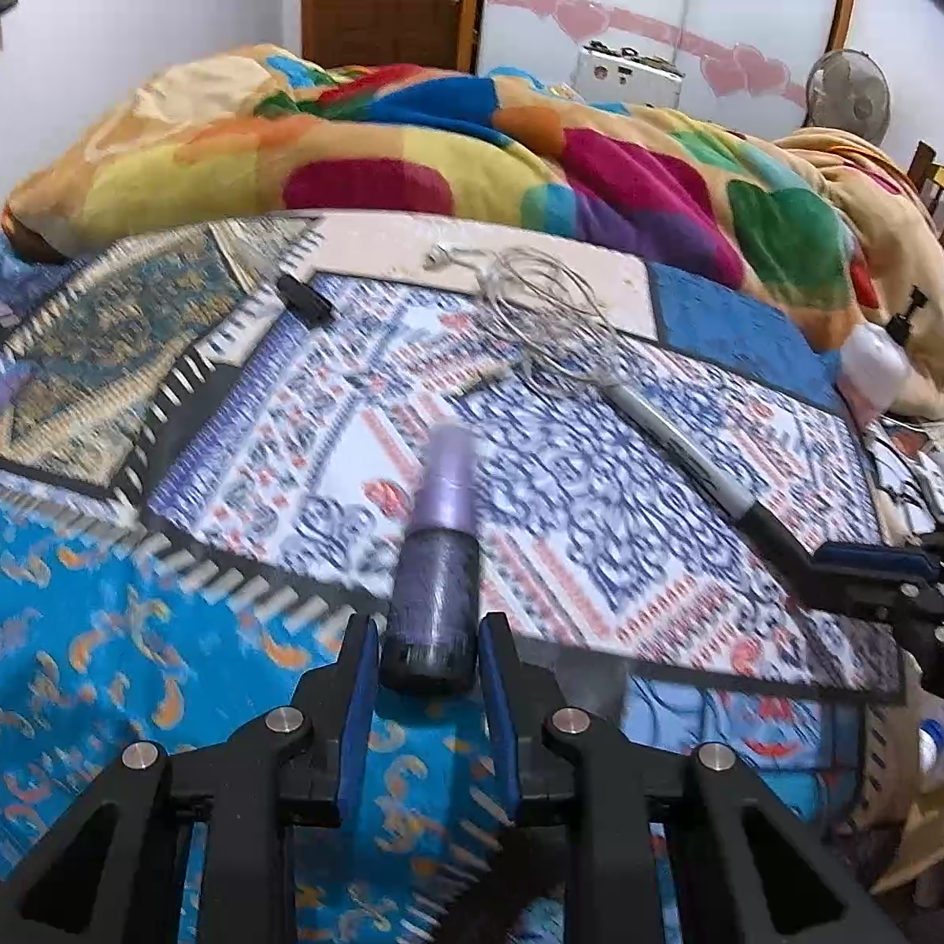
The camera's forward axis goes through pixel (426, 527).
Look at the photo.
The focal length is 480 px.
<question>In the camera's frame, with x right, y down, z forward, what is the (x, y, z) position of the purple spray bottle in cm?</question>
<answer>0.0, 3.1, 12.0</answer>
